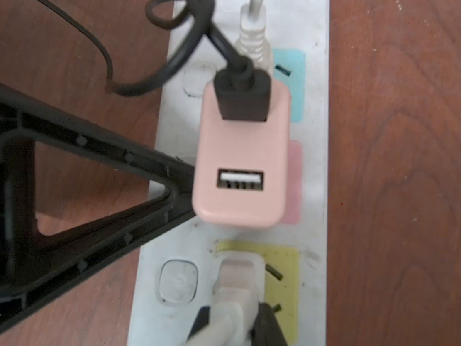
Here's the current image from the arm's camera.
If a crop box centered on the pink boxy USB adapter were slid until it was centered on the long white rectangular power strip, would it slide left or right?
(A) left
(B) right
(B) right
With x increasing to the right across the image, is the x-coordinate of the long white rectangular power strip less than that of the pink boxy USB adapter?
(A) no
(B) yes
(A) no
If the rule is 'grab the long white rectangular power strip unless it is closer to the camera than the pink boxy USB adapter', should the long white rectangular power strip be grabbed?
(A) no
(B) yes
(B) yes
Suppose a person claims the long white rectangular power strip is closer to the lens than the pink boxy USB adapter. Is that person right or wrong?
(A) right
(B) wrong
(B) wrong
